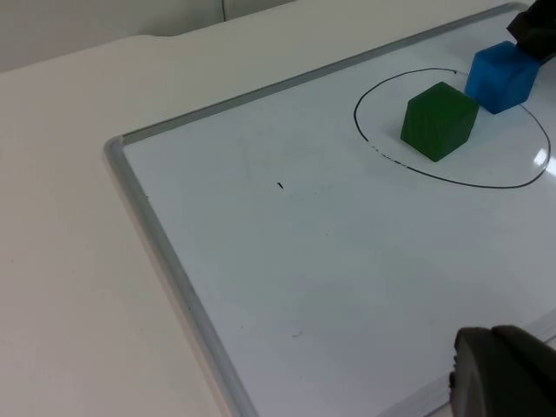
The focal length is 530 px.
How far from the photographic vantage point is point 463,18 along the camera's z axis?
2.370 feet

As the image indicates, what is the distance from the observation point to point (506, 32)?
702 mm

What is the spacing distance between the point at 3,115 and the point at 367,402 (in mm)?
503

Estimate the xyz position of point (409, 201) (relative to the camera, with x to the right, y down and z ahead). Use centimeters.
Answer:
(12.2, -1.6, 51.0)

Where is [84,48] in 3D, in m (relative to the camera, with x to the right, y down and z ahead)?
(-0.259, -0.223, 0.706)

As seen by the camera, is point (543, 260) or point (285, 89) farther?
point (285, 89)

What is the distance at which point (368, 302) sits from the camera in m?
0.44

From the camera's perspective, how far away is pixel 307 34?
71.1cm

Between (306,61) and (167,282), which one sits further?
(306,61)

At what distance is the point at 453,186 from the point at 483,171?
3.9 cm

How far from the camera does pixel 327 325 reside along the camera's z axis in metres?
0.42

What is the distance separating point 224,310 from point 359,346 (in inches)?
4.38

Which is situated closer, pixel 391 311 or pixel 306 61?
pixel 391 311

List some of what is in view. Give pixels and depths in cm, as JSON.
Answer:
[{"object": "green cube", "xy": [438, 122], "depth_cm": 51.3}]

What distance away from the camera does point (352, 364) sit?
403 millimetres

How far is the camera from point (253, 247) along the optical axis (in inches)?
18.80

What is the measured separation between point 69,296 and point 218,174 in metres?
0.18

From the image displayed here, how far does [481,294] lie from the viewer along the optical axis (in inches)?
17.35
